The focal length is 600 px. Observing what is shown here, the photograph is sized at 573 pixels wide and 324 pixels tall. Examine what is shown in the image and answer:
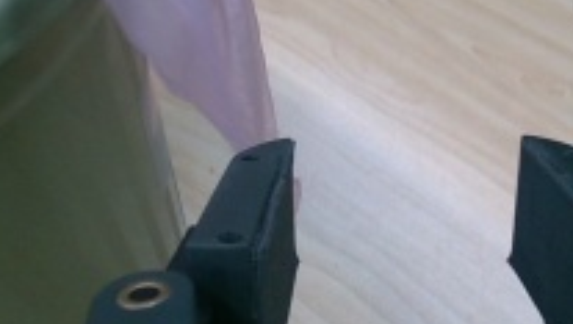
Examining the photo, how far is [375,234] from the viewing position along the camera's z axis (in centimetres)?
30.6

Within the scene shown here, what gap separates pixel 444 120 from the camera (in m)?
0.348

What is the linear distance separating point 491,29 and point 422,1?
0.054 metres

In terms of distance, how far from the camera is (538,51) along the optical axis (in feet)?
1.236

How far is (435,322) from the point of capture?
0.275 meters

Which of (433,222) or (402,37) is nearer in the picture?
(433,222)

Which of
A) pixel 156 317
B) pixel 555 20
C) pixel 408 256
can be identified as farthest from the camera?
pixel 555 20

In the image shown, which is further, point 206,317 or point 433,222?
point 433,222

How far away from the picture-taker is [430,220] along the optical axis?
1.012 feet

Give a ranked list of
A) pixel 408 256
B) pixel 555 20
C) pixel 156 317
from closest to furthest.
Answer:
1. pixel 156 317
2. pixel 408 256
3. pixel 555 20

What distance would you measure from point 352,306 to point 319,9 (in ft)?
0.725

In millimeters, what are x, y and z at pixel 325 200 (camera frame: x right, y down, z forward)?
(22, 21, 322)

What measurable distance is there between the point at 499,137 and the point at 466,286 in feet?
0.323

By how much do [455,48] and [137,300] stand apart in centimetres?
35.1

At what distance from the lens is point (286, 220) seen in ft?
0.305

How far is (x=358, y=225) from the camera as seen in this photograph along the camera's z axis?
0.310 m

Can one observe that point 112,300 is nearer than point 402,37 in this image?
Yes

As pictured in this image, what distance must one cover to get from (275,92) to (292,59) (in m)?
0.030

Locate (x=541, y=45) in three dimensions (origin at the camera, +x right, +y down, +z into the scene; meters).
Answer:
(0.169, -0.077, 0.380)

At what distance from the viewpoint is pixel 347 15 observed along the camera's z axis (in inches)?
16.26

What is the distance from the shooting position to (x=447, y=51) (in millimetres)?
384

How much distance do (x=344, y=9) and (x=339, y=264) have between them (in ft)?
0.649

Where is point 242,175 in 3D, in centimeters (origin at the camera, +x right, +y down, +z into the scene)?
(-0.6, 0.2, 9.3)
